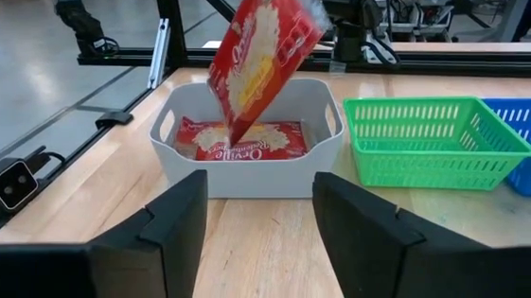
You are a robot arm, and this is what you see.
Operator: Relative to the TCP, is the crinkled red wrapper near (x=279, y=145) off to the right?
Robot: yep
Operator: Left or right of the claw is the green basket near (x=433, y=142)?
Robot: right
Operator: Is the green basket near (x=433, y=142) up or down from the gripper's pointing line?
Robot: down
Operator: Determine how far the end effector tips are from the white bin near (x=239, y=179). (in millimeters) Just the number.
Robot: 201
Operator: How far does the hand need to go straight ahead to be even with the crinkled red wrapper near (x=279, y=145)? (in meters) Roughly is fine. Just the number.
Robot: 0.21
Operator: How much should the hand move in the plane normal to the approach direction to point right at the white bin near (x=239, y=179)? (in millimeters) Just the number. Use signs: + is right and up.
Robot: [-1, -99]
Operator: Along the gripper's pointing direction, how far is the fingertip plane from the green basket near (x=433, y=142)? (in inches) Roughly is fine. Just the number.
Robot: 10
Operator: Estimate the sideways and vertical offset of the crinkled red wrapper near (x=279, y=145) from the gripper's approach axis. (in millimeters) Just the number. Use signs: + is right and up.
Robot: [44, -79]
